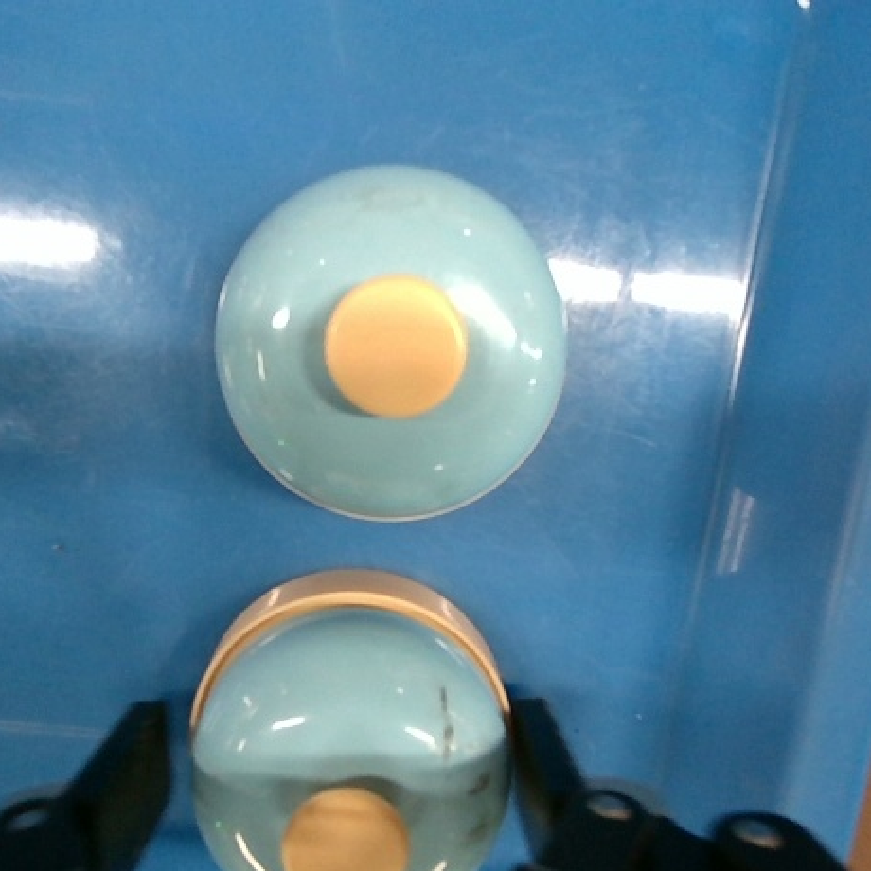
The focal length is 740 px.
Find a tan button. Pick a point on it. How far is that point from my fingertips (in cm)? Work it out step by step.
Where the fingertips would meet: pixel (338, 724), depth ≈ 16.4 cm
Tan button: pixel (347, 847), depth ≈ 11.3 cm
Ahead = object depth − fingertip depth = 11.3 − 16.4 = -5.1 cm
Right of the fingertips ≈ 0.5 cm
Down from the fingertips ≈ 0.1 cm
Distance = √(ahead² + right² + down²) = √((-5.1)² + 0.5² + 0.1²) = 5.1 cm
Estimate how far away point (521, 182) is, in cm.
13.9
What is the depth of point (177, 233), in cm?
14.0
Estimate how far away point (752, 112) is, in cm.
13.7
